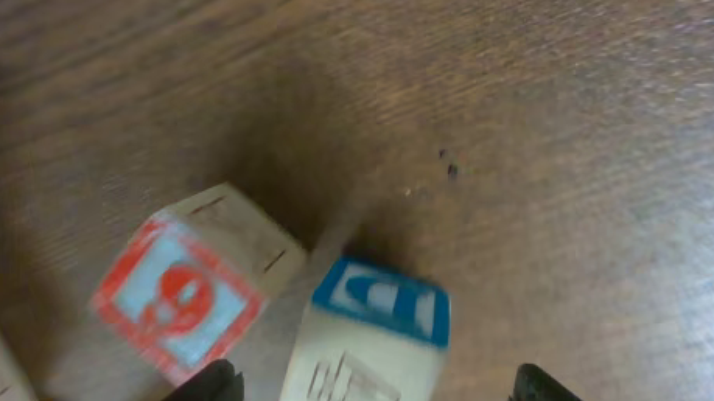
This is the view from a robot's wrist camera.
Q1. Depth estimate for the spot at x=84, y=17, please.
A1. roughly 5.0 inches

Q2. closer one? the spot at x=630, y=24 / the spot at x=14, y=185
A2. the spot at x=630, y=24

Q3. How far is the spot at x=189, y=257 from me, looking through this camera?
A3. roughly 4.0 inches

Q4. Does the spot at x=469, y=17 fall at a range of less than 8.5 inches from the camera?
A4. yes

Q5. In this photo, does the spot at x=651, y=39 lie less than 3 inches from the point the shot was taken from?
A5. no

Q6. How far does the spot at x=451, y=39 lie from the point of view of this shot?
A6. roughly 4.5 inches

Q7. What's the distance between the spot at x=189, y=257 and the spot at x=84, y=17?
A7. roughly 2.8 inches

